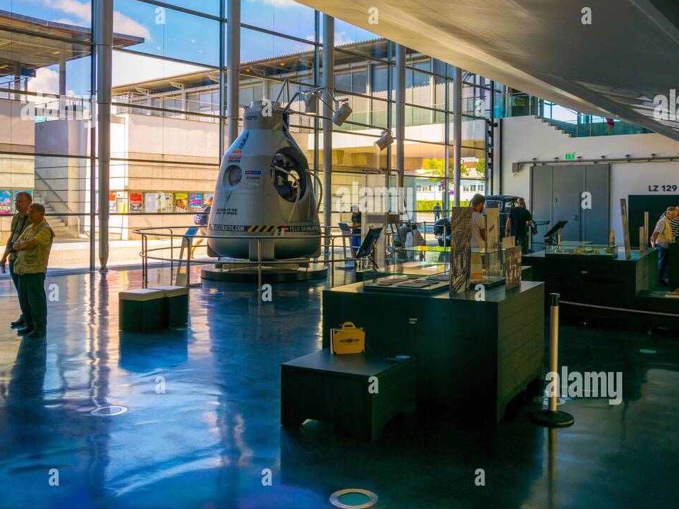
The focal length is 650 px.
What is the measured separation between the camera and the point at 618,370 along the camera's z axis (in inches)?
235

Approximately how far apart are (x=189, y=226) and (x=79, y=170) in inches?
178

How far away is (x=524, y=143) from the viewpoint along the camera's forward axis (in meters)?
28.7

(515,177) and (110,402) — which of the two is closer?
(110,402)

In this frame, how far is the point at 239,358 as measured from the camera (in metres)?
6.55

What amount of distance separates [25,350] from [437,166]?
71.7 feet

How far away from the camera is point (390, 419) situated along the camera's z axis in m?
4.55

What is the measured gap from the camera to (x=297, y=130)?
19.6 metres

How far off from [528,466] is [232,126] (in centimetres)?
1460

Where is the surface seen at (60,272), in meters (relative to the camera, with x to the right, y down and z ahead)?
(-6.00, 0.38, 14.33)

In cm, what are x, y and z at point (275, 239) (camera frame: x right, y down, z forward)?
(-129, -30, 1313)

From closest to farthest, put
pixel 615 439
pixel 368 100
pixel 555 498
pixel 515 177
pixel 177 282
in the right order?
pixel 555 498, pixel 615 439, pixel 177 282, pixel 368 100, pixel 515 177

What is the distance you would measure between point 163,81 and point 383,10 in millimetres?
8916

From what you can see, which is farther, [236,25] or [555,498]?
[236,25]

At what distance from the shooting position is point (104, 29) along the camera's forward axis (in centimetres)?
1467

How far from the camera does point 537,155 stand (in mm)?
28313

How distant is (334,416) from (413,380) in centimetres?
71

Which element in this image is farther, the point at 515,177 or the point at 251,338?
the point at 515,177

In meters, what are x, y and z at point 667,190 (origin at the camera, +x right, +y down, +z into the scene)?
(12.75, -2.47, 24.42)

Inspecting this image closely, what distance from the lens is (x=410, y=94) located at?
2484cm

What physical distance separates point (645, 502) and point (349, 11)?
389 inches

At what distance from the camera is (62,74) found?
14721mm

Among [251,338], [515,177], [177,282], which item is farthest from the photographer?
[515,177]
